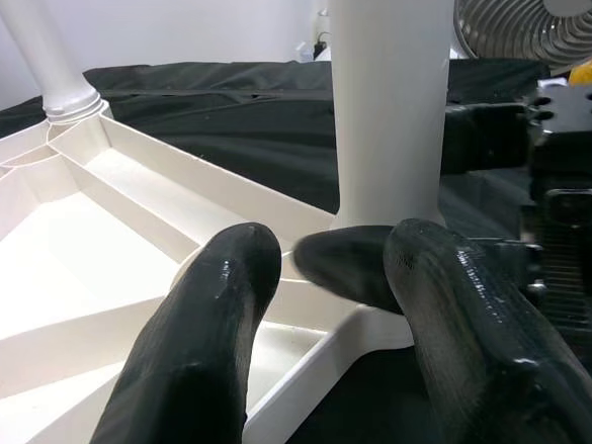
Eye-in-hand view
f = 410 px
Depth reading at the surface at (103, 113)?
Approximately 368 mm
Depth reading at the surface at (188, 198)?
Approximately 276 mm
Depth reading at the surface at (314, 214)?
Approximately 197 mm
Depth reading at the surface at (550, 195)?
Approximately 116 mm
